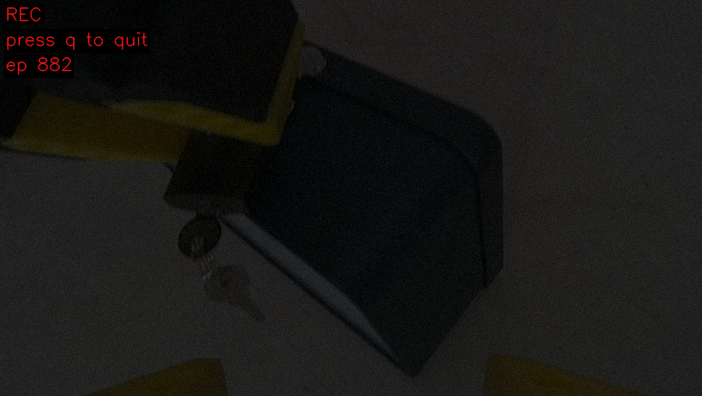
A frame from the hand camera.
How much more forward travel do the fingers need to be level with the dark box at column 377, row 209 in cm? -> 7.5 centimetres along the approach axis.
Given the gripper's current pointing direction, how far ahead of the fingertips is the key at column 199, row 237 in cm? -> That'd be 7.5 centimetres.
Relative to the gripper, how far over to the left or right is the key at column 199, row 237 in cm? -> Roughly 5.1 centimetres to the left for the key at column 199, row 237.
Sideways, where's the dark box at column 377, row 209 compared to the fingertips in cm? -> 0.8 centimetres to the right to line up with the dark box at column 377, row 209.
